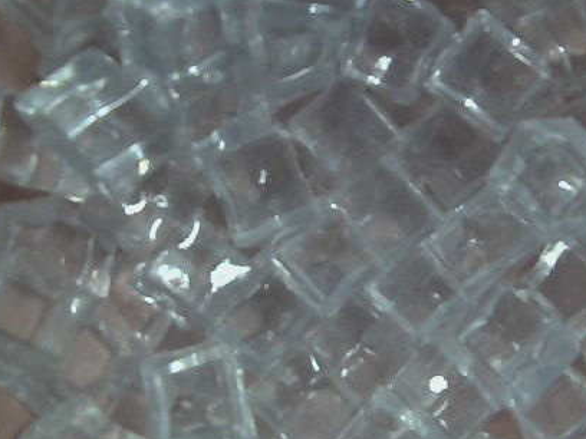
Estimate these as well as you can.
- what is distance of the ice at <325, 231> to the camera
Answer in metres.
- 0.161m
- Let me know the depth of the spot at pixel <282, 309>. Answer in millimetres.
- 162mm
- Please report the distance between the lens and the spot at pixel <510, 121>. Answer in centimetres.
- 15.7cm
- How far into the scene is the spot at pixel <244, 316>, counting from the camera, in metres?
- 0.161m
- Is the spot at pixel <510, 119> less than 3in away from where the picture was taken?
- no
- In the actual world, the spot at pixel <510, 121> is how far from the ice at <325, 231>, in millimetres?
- 52mm
